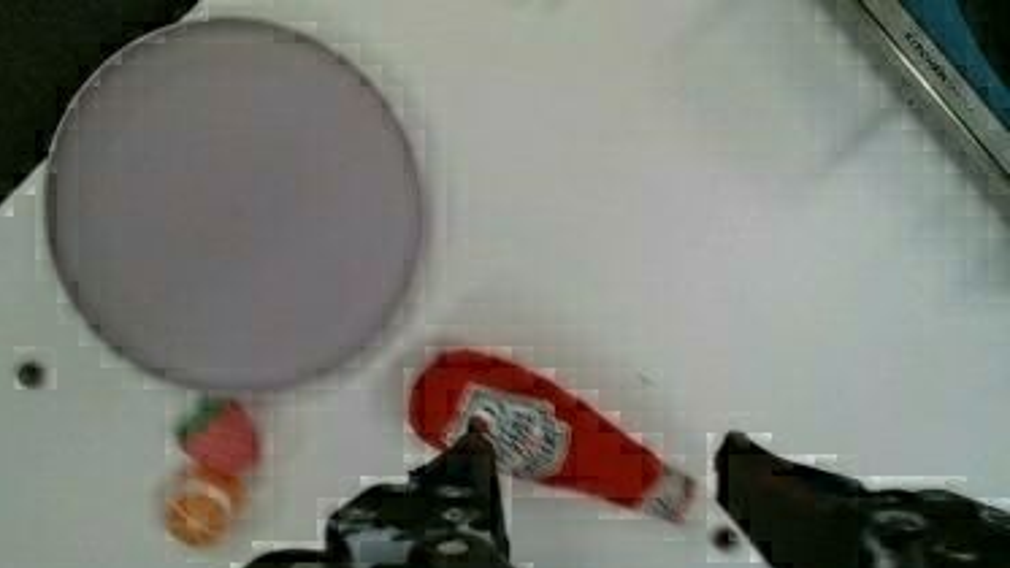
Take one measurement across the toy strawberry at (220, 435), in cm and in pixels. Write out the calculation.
Physical size ≈ 5.4 cm
Endpoints: (194, 409), (253, 468)
Size in the image = sqrt((253 - 194)^2 + (468 - 409)^2) = 83 px
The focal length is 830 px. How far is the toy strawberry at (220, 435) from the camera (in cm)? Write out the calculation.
Distance from the camera = focal length * physical size / size in the image = 830 * 5.4 / 83 = 54.0 cm
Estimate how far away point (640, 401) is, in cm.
54.9
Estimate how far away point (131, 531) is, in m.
0.537
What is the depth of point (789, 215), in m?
0.556
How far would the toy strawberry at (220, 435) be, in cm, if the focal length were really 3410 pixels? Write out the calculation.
Distance from the camera = focal length * physical size / size in the image = 3410 * 5.4 / 83 = 221.9 cm
